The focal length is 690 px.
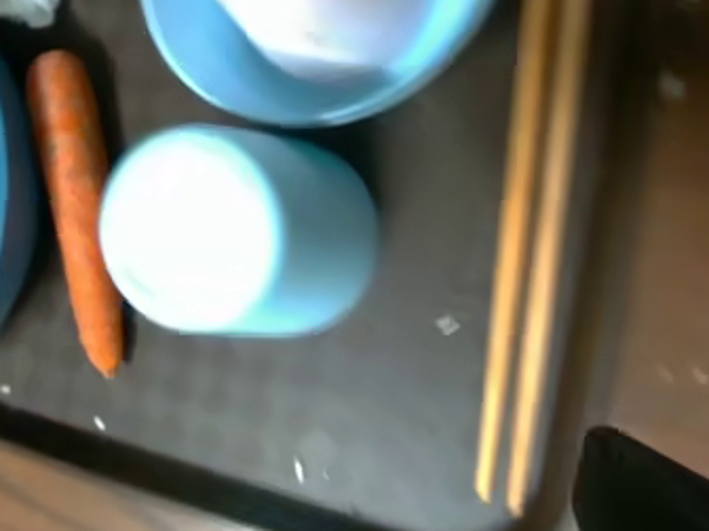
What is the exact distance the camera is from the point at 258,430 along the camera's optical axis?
0.879 ft

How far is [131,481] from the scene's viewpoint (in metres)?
0.280

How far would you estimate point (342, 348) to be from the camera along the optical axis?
0.852ft

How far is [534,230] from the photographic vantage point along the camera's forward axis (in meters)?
0.244

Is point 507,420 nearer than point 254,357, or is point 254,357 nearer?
point 507,420

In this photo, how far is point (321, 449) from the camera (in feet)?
0.859

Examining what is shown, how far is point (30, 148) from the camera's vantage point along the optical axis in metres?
0.266

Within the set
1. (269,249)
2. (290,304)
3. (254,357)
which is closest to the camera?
(269,249)

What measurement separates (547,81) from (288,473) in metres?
0.170

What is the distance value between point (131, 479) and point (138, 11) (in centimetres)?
20.0

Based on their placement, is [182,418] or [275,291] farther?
[182,418]

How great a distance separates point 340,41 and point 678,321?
138 mm

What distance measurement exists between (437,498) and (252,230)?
0.131m

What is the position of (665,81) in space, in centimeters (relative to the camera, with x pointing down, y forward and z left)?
(-6.0, 23.6, -9.8)

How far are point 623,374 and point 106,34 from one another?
9.44 inches

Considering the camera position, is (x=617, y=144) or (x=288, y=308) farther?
(x=617, y=144)

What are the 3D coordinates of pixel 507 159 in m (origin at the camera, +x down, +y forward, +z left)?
(-0.037, 0.246, -0.051)

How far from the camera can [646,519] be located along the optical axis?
8.7 cm

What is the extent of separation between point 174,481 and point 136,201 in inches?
5.57

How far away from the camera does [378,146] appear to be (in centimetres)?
25.6

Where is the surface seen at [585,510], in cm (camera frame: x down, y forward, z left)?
(3.4, 10.2, -3.1)

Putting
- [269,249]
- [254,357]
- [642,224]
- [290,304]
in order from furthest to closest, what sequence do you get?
[254,357], [642,224], [290,304], [269,249]

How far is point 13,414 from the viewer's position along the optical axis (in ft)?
0.971
